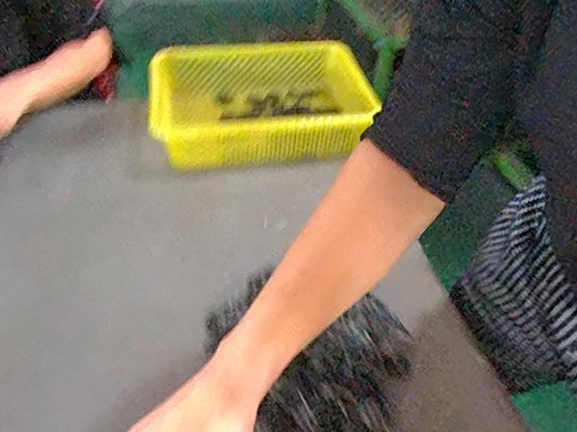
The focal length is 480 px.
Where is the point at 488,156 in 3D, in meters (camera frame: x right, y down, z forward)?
(0.264, -0.079, 0.634)

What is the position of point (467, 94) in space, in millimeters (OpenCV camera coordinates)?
(248, -169, 665)

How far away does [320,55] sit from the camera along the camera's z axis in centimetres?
90.8

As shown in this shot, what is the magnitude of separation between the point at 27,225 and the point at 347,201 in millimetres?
558

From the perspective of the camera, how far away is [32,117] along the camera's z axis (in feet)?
2.565

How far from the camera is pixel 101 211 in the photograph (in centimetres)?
74.8

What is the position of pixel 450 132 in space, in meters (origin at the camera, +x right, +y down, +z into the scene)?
(0.227, -0.118, 0.671)

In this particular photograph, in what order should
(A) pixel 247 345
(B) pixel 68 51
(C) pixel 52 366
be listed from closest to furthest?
(A) pixel 247 345
(C) pixel 52 366
(B) pixel 68 51

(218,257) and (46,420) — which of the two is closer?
(46,420)

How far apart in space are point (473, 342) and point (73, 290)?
1.696 feet

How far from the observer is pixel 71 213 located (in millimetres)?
729

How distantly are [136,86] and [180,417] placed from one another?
2.813ft

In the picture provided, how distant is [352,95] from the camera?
3.004 feet

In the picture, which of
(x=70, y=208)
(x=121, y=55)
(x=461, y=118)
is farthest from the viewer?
(x=121, y=55)

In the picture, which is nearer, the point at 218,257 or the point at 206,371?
the point at 206,371

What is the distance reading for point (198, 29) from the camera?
254.1cm

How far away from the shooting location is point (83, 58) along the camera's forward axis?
0.888m

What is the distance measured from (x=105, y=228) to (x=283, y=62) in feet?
1.497

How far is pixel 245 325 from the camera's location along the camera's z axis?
0.317 metres

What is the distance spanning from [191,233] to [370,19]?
5.518 ft

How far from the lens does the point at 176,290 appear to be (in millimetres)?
649

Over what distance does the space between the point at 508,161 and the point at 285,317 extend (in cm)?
43.6

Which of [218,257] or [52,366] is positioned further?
[218,257]
